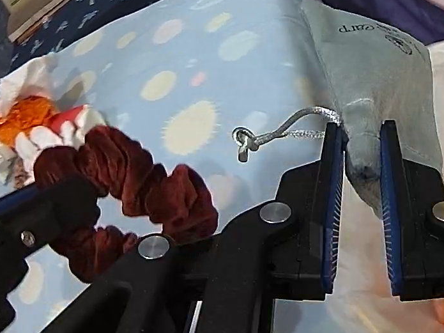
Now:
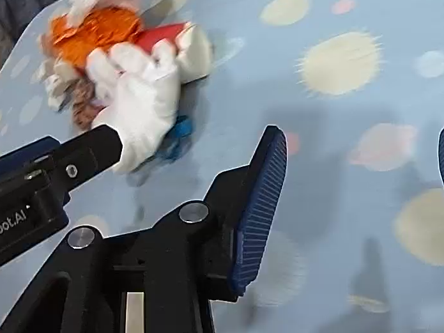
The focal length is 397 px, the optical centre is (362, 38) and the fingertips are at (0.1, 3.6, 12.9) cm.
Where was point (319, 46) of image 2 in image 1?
[177, 116]
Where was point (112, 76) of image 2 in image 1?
[33, 153]
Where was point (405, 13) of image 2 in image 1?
[242, 80]
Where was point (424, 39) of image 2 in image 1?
[252, 101]
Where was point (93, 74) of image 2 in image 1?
[20, 153]
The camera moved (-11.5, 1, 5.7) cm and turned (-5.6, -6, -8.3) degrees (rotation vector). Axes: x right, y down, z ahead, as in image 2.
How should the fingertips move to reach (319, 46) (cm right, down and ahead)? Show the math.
Same point in image 1: (177, 116)
Lens distortion: too large to triangulate
Depth: about 32.0 cm
Right of the camera = (x - centre x) * depth / focal length = (319 - 362) * 32.0 / 397 = -3.5 cm
Down from the camera = (y - centre y) * depth / focal length = (46 - 38) * 32.0 / 397 = 0.6 cm
From the fingertips = (right, down, depth) - fingertips = (-3.5, 0.6, 32.0) - (0.1, 3.6, 12.9) = (-3.6, -3.0, 19.1) cm
Between the fingers? no
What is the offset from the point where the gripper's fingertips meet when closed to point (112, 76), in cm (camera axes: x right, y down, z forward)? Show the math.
Same point in image 1: (33, 153)
Lens distortion: too large to triangulate
Depth: about 26.7 cm
Right of the camera: about -19.8 cm
Down from the camera: about 3.0 cm
From the fingertips = (right, down, depth) - fingertips = (-19.8, 3.0, 26.7) - (0.1, 3.6, 12.9) = (-19.9, -0.6, 13.8) cm
Between the fingers? no
